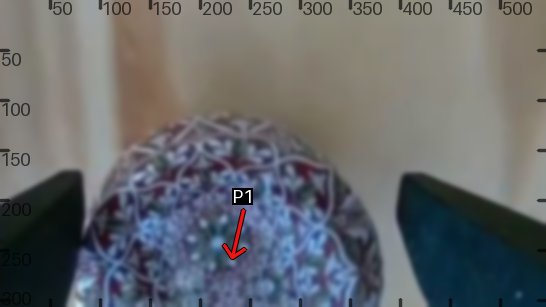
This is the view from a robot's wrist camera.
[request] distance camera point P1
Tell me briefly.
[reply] From the lens, point P1 is about 10 centimeters away.
